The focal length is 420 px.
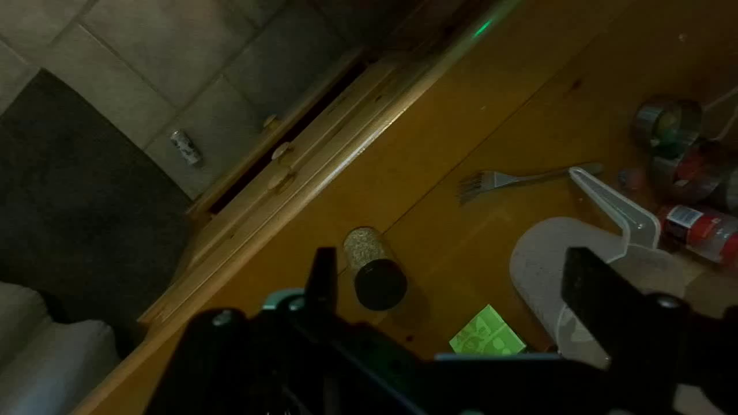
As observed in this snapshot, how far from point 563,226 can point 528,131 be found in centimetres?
10.8

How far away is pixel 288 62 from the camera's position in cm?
109.5

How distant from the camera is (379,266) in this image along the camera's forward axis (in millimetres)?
361

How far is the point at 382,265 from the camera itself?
1.187 feet

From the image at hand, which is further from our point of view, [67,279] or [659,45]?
[67,279]

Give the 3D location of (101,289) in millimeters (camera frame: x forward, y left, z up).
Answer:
(1265, 804, -238)

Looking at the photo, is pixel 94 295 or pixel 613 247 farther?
pixel 94 295

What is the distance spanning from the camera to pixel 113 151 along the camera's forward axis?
112.2 cm

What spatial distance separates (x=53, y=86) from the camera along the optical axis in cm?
103.7

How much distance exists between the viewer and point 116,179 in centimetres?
115.0

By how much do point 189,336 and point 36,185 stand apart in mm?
1326

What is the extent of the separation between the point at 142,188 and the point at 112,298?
1.228 ft

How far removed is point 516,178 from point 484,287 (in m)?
0.14

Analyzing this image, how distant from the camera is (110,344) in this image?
1.28 m

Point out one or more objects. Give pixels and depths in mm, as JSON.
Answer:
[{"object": "black-lidded spice jar", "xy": [374, 267], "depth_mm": 360}]

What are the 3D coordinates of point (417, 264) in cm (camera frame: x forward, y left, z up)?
(47.2, -5.3, -6.1)

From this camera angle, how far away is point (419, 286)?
0.48 meters

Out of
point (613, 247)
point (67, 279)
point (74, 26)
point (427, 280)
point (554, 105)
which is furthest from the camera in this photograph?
point (67, 279)
